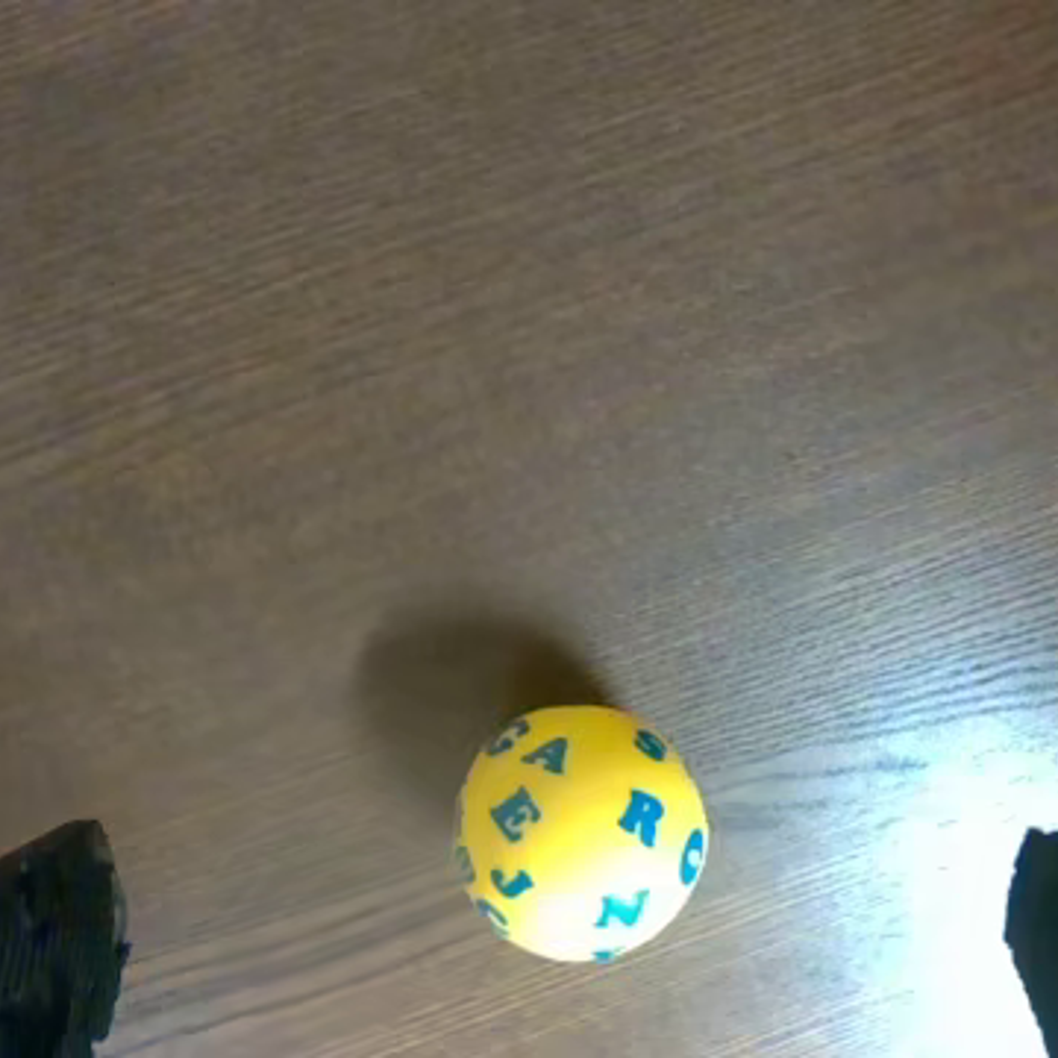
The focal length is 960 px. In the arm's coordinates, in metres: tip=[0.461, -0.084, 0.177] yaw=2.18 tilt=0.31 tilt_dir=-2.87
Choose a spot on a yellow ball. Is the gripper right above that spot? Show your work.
Yellow ball: at (580, 824)
Spot straight below the gripper: (510, 561)
Error right in the image ≈ 0.015 m
Error up in the image ≈ -0.053 m
Image right, in the arm's axes = (cos(yaw), sin(yaw)) = (cos(2.18), sin(2.18)) = (-0.572, 0.820)
Image up, in the arm's axes = (-sin(yaw), cos(yaw)) = (-0.820, -0.572)
Move = error right · image right + error up · image up = 0.015 · (-0.572, 0.820) + (-0.053) · (-0.820, -0.572) = (0.035, 0.043) m
Goal = tip + move = (0.461, -0.084) + (0.035, 0.043) = (0.496, -0.041) m
Length of the move = √(0.035² + 0.043²) = 0.055 m
Lined up (within 0.02 m)? 0.055 ≥ 0.02, so no
